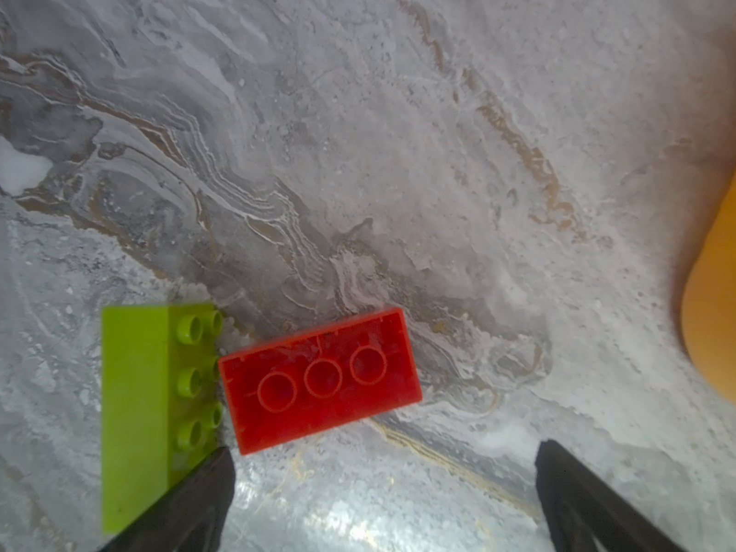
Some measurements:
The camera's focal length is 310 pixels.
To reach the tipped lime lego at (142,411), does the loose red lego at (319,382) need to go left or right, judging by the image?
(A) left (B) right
A
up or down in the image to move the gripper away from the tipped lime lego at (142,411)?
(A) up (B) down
B
